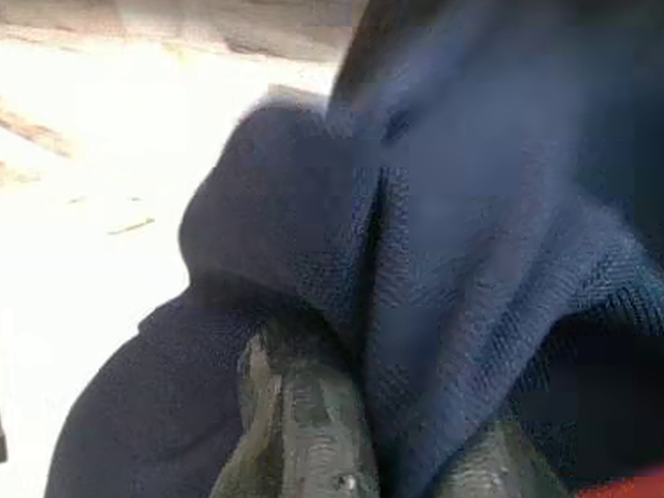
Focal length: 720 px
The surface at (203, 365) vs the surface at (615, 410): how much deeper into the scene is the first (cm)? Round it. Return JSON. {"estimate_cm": 2}
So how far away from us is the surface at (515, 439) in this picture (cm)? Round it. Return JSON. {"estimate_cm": 6}
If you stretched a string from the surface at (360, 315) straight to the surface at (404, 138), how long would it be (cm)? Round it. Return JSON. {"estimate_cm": 2}
